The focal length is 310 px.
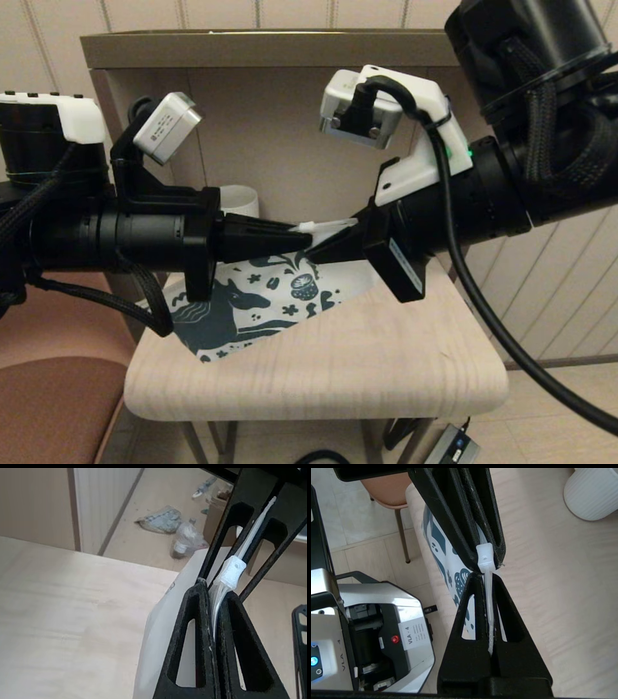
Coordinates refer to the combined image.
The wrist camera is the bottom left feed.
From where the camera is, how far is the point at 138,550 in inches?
66.30

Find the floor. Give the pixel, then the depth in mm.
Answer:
(273,613), 1394 mm

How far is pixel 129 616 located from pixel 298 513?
0.813 feet

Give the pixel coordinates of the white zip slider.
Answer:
(232, 570)

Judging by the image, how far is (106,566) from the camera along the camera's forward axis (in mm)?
422

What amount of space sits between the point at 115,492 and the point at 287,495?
66.14 inches

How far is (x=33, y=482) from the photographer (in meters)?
0.394

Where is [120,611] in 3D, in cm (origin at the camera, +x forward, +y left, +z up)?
(36.9, 3.8, -3.3)

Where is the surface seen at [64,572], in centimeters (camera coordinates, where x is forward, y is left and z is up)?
(40.8, 11.1, 1.3)

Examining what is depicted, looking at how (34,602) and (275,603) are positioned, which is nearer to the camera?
(34,602)

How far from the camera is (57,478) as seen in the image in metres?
0.384

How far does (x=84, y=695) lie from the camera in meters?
0.294

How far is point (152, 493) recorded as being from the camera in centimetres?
213.2

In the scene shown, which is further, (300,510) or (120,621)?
(120,621)

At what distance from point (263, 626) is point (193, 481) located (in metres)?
1.359

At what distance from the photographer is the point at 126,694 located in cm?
30.0

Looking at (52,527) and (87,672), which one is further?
(52,527)

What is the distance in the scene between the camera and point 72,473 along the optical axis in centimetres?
38.3

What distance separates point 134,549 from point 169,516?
355mm
